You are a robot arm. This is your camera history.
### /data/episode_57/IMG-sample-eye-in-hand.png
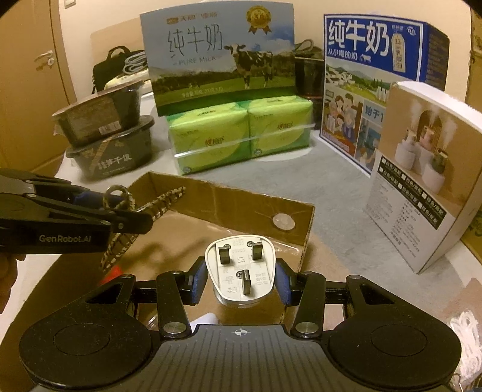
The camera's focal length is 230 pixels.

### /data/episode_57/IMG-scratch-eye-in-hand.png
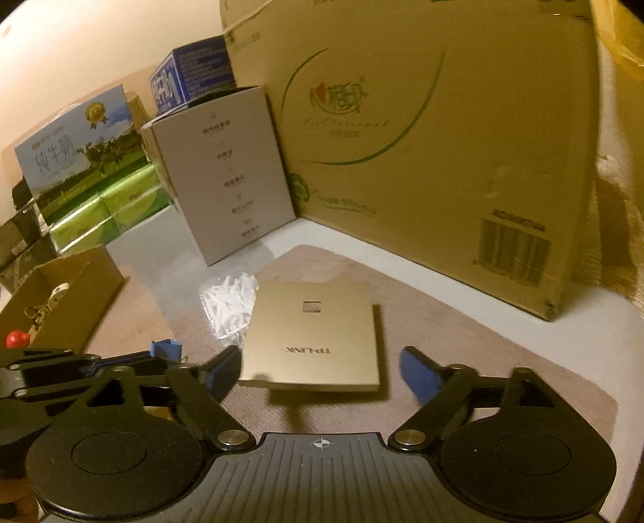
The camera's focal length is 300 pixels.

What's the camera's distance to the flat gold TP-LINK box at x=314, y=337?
Looks like 0.197m.

